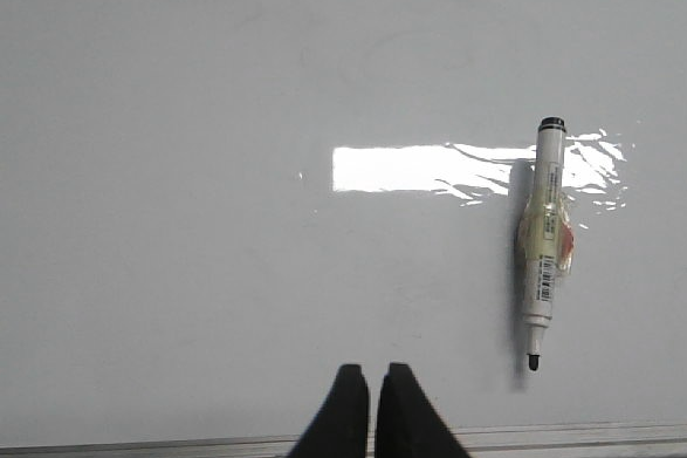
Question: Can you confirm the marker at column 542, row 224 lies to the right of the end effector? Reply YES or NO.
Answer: YES.

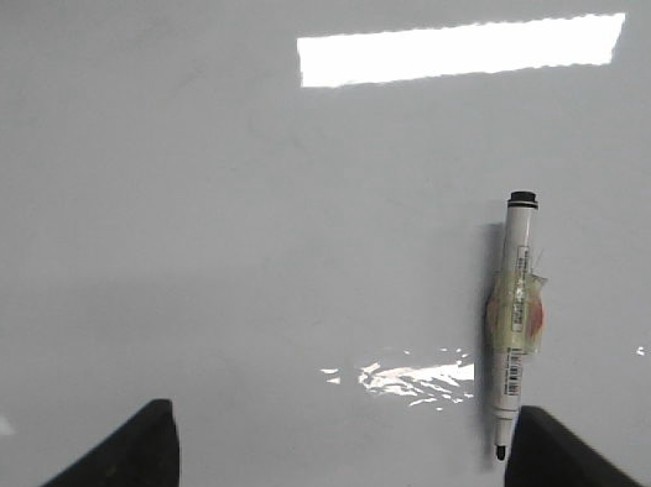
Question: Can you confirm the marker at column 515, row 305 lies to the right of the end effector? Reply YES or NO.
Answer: YES.

